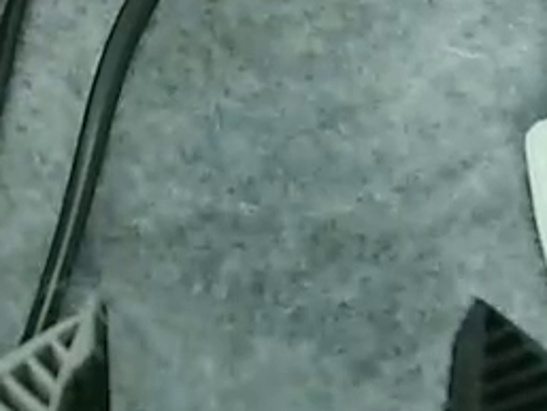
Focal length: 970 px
What's the camera depth reading for the spot at pixel <301, 265>?
(A) 0.734 m (B) 0.153 m (C) 0.336 m
Answer: (B)
What depth would a depth sensor at the camera report for the spot at pixel <458, 186>?
(A) 0.224 m (B) 0.159 m (C) 0.113 m (D) 0.315 m
Answer: (B)
Is the gap between the camera and the spot at pixel <469, 7> smaller than 0.3 m?
(A) Yes (B) No
Answer: (A)
